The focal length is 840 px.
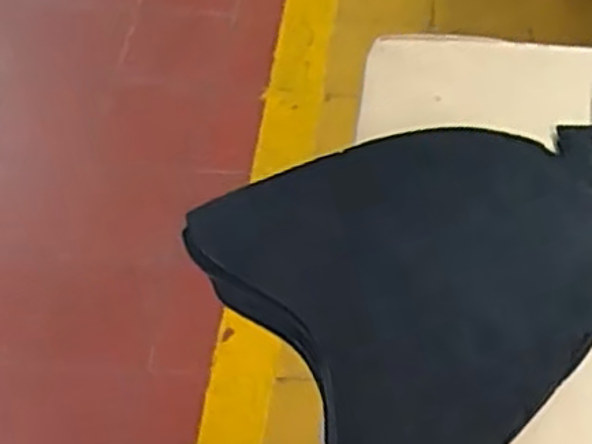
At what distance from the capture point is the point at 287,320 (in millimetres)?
498

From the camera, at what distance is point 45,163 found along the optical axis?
158.4cm

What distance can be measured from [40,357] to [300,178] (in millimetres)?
995

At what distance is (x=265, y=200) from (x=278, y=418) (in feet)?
2.733

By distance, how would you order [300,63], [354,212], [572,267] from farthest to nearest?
[300,63]
[354,212]
[572,267]

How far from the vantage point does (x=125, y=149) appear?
1.587 m

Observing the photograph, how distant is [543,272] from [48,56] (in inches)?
57.73

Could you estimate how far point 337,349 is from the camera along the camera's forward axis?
0.477 metres

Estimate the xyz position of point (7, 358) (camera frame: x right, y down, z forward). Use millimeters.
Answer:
(-457, 227, 1414)

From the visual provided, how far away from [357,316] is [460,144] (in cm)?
12.7

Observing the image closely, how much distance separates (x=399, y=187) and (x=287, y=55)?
1.170 meters

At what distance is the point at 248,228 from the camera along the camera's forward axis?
529 millimetres

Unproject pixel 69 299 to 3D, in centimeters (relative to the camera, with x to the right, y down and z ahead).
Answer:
(-36.6, 13.5, 144.2)

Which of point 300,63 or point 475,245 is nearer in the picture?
point 475,245

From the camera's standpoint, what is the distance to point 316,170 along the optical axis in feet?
1.761

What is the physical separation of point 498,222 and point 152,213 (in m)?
1.098

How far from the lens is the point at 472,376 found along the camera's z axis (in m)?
0.442

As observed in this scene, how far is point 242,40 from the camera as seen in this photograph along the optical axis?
1.674 metres

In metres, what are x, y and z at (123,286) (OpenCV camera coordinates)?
(-0.279, 0.113, 1.446)

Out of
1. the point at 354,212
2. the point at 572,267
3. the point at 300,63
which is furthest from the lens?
the point at 300,63

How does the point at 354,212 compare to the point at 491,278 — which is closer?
the point at 491,278

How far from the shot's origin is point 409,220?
0.498 meters
